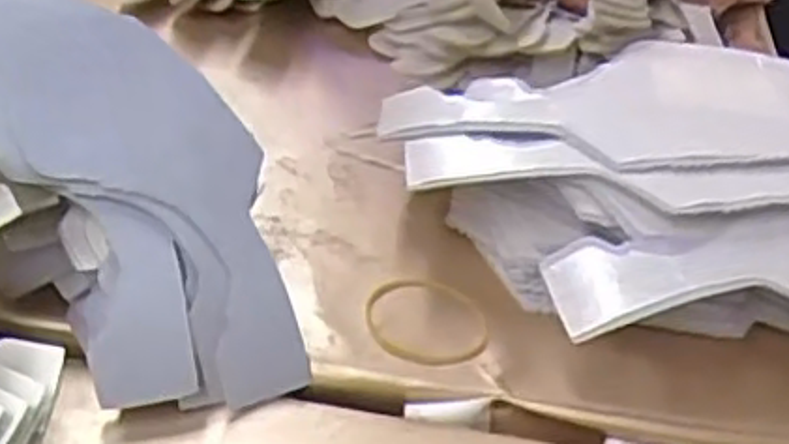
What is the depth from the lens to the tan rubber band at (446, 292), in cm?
42.9
